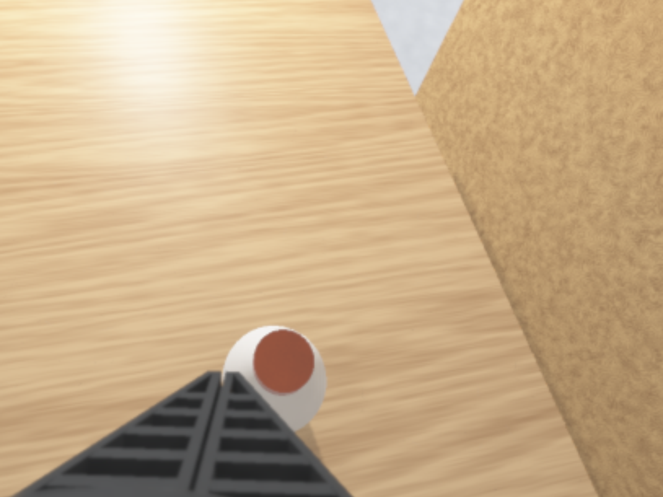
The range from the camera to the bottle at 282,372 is one hundred ninety millimetres.
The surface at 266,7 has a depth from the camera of six hundred two millimetres.
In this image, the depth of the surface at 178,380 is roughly three hundred forty-seven millimetres.
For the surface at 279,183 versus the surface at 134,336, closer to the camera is the surface at 134,336.
